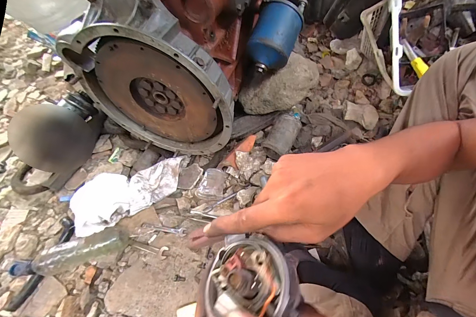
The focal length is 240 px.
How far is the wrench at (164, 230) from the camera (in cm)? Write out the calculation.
Edge pixels: (142, 227), (186, 232)
True span across the view ≈ 11.8 cm
Apparent span = sqrt((186 - 142)^2 + (232 - 227)^2) = 44 px
Distance from the camera = focal length * true span / apparent span = 240 * 11.8 / 44 = 64.4 cm
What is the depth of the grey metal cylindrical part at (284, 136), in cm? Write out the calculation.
Edge pixels: (297, 112), (269, 158)
True span across the view ≈ 15.9 cm
Apparent span = sqrt((297 - 269)^2 + (158 - 112)^2) = 54 px
Distance from the camera = focal length * true span / apparent span = 240 * 15.9 / 54 = 70.7 cm
